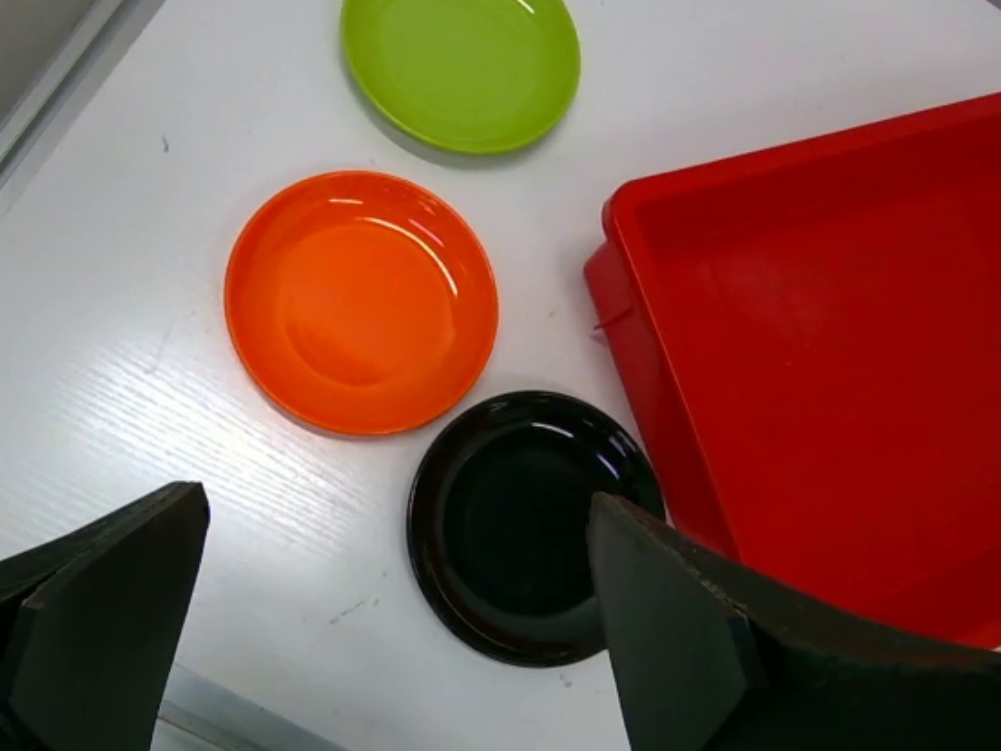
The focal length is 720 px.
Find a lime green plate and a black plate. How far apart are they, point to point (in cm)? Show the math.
Lime green plate: at (470, 66), depth ≈ 43.8 cm
Black plate: at (506, 481), depth ≈ 39.5 cm
Offset in the image plane ≈ 25.4 cm
Depth offset = 43.8 - 39.5 = 4.3 cm
Total distance = √(offset in the image plane² + depth offset²) = √(25.4² + 4.3²) = 25.8 cm
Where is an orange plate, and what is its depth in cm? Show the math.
Position in the image: (358, 292)
Edges: (226, 317), (493, 288)
Span in the image = √((493 - 226)² + (317 - 288)²) = 269 px
Actual span ≈ 14.8 cm
Depth = focal length · actual span / span in the image = 720 · 14.8 / 269 = 39.6 cm
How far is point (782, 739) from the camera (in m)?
0.069
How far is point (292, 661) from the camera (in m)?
0.366
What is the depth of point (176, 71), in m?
0.403
